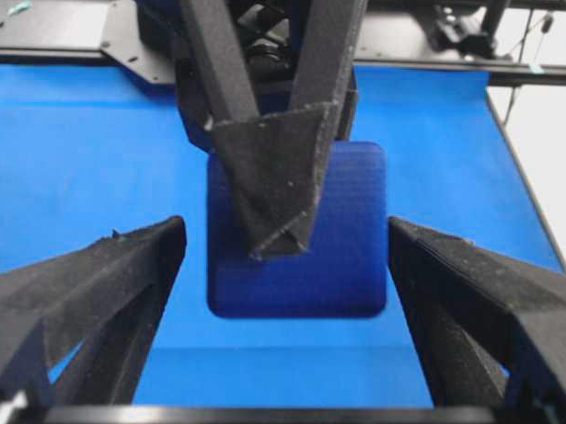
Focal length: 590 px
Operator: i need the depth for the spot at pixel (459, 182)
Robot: 54.8cm
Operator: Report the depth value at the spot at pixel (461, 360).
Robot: 12.9cm
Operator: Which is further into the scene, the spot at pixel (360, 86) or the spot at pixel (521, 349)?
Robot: The spot at pixel (360, 86)
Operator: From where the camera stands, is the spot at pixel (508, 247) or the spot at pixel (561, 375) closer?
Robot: The spot at pixel (561, 375)
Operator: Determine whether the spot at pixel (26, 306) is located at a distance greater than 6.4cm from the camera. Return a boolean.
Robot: True
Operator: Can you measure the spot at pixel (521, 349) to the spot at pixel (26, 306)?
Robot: 7.8cm
